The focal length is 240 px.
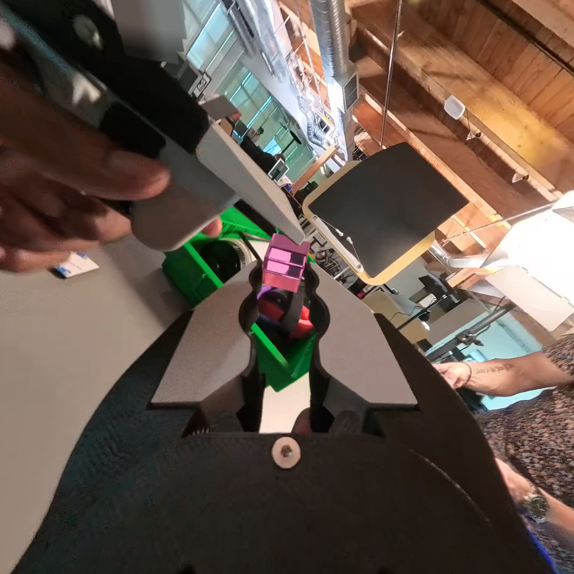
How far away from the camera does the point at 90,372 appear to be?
156 mm

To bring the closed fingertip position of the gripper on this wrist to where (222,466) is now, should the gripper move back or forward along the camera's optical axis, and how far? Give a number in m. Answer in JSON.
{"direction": "back", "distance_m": 0.105}

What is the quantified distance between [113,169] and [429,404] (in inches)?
4.98

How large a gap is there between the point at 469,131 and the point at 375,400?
467.2cm

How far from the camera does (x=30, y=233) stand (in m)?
0.10

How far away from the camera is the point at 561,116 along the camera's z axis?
8.017 ft

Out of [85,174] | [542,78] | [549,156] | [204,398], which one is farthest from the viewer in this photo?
[549,156]

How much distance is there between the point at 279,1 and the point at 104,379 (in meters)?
6.78

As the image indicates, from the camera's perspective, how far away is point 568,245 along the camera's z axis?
0.43m

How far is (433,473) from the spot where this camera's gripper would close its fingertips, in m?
0.12

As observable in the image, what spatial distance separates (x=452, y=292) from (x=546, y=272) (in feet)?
3.73

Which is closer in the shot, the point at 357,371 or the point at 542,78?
the point at 357,371

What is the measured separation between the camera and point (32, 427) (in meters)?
0.12

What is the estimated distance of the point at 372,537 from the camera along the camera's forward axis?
0.134 feet

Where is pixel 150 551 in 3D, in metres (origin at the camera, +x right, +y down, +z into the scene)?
(-0.022, 0.042, 0.039)

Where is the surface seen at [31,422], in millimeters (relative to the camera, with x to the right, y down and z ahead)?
(-129, 68, 122)

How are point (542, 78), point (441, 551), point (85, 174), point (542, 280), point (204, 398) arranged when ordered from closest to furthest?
point (441, 551)
point (204, 398)
point (85, 174)
point (542, 280)
point (542, 78)

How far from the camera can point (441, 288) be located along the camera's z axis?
5.250 feet

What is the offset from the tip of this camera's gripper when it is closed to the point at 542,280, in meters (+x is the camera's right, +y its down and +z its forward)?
(0.628, -0.002, 0.437)

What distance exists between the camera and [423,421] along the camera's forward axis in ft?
0.20

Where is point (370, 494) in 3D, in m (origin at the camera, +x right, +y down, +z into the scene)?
(0.016, 0.039, 0.045)

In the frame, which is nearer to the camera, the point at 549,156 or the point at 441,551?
the point at 441,551

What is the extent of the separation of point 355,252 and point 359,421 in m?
0.64

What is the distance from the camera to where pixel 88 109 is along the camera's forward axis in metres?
0.09

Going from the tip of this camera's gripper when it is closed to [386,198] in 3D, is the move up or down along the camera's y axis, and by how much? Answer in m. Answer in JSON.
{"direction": "up", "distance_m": 0.241}

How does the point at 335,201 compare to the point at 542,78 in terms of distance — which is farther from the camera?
the point at 542,78

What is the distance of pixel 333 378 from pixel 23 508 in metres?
0.15
